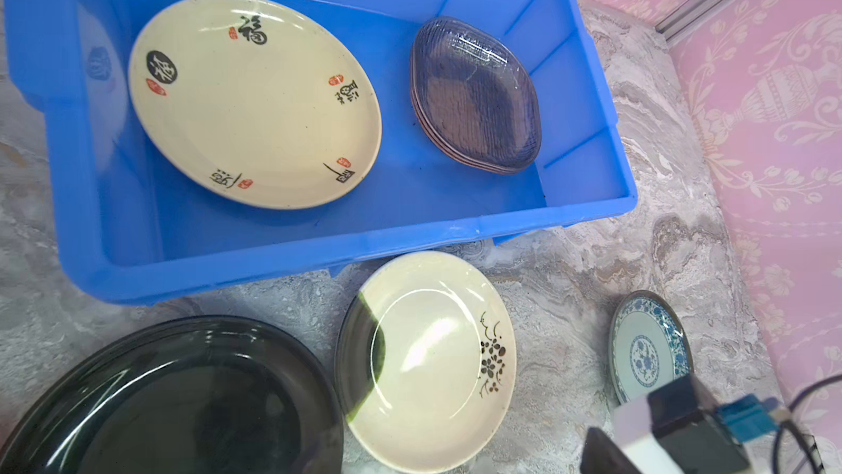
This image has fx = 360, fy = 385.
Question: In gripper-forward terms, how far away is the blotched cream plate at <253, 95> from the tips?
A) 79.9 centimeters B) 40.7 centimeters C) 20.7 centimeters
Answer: C)

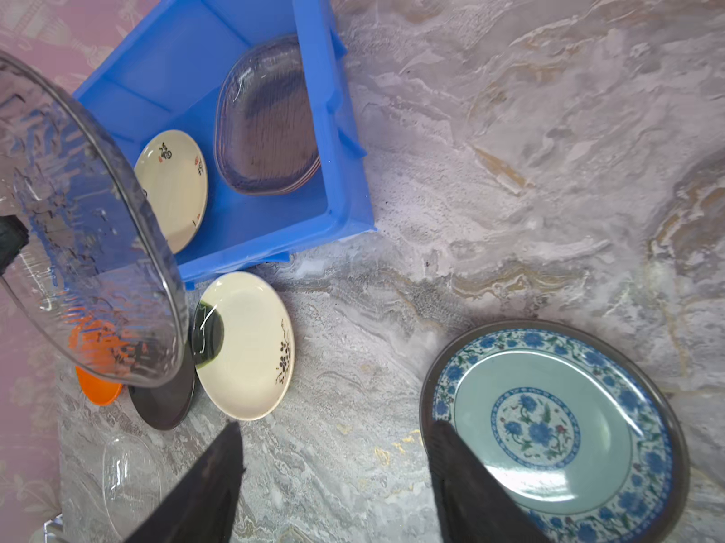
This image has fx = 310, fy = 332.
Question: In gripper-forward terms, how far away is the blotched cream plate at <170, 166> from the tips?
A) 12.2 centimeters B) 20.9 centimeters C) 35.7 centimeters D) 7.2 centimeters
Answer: C)

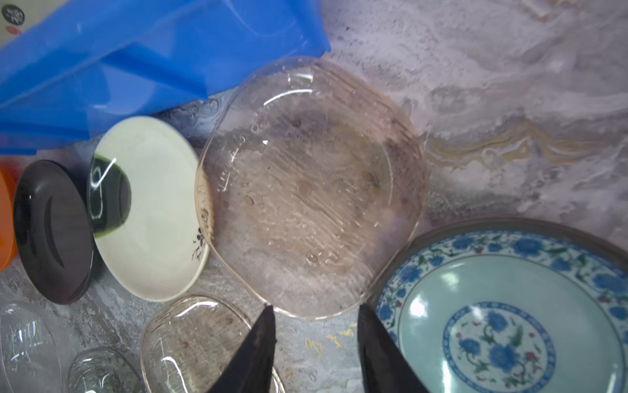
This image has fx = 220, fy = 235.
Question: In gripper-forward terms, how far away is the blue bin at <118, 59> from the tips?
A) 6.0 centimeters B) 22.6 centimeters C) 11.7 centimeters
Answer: A)

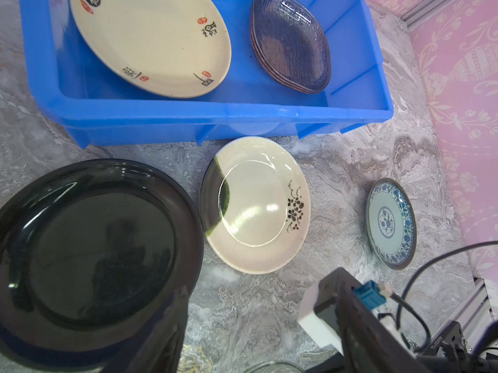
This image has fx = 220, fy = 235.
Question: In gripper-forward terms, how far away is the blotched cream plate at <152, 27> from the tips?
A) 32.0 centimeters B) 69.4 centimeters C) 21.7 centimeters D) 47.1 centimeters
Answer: C)

